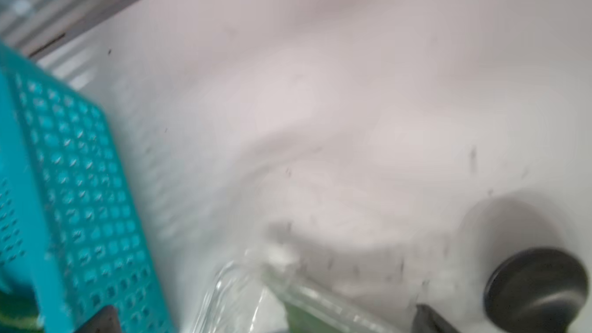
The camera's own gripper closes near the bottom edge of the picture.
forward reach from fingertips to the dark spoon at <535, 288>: 4.1 cm
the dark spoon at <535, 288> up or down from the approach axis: down
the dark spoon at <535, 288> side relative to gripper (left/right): right
